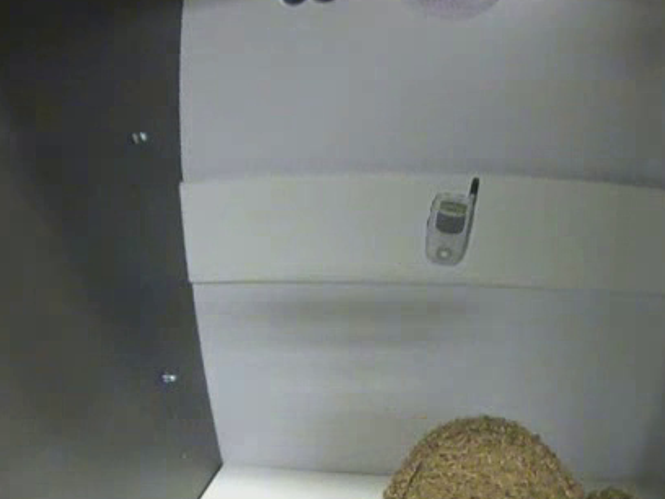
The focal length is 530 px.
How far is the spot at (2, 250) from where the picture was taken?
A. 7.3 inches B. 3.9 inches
A
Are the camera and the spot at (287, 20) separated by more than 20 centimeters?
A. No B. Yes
B
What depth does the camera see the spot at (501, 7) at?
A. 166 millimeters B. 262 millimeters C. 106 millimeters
B
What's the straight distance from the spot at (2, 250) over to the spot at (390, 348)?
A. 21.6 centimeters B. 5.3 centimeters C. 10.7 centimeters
A
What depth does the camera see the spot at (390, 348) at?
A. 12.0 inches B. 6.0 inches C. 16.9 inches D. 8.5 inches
A
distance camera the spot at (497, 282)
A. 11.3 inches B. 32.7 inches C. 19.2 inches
A
